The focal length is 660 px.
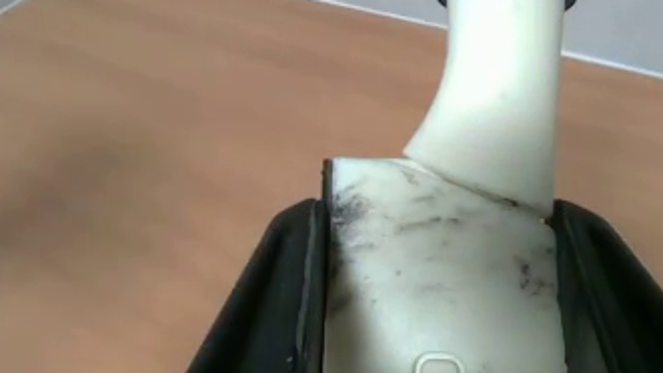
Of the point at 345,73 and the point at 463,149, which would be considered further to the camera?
the point at 345,73

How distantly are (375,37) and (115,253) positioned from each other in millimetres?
381

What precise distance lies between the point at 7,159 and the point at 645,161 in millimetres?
693

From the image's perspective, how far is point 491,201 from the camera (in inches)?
4.75

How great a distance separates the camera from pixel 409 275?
0.383 ft

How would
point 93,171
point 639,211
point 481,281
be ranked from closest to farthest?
point 481,281, point 639,211, point 93,171

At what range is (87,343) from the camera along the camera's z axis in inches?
22.00

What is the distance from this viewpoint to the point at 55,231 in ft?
2.213

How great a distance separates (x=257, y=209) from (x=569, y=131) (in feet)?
0.999

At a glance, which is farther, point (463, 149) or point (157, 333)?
point (157, 333)

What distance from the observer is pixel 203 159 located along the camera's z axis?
708 mm

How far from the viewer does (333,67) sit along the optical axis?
0.780 meters

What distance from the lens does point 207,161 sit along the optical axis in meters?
0.704

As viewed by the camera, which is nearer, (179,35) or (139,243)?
(139,243)

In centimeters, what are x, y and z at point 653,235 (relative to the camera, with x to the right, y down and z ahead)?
(26.1, 3.9, 50.7)

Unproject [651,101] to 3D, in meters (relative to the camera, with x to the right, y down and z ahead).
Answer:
(0.310, -0.083, 0.614)

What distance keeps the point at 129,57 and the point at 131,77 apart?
0.163ft

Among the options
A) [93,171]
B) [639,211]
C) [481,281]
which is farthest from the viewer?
[93,171]

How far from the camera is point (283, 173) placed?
66.4 cm

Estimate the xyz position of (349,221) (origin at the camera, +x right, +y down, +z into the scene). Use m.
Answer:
(0.004, 0.007, 0.124)

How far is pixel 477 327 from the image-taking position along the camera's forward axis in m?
0.112

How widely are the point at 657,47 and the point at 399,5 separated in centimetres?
29.6

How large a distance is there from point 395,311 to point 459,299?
1.2cm
